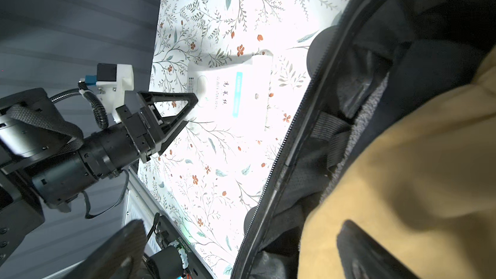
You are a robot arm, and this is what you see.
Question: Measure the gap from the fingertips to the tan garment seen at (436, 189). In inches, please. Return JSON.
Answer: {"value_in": 3.7}

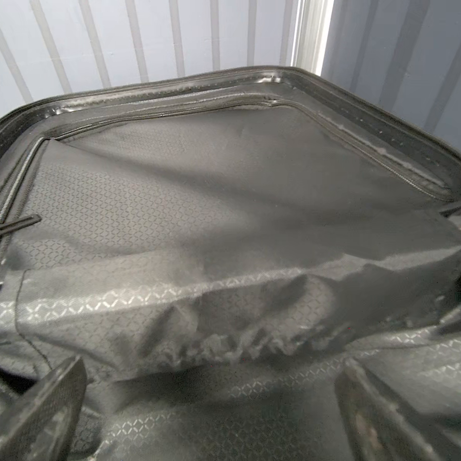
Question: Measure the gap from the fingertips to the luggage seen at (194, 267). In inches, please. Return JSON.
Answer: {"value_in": 1.7}

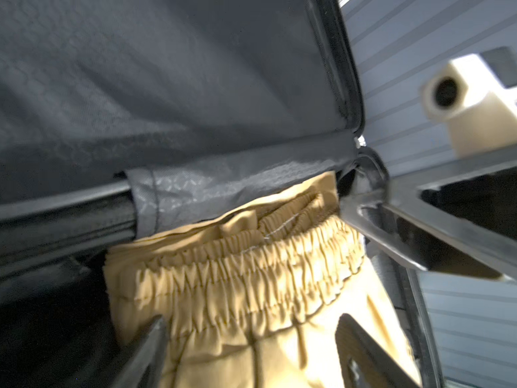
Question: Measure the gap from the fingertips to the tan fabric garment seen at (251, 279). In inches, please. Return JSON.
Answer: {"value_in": 1.0}

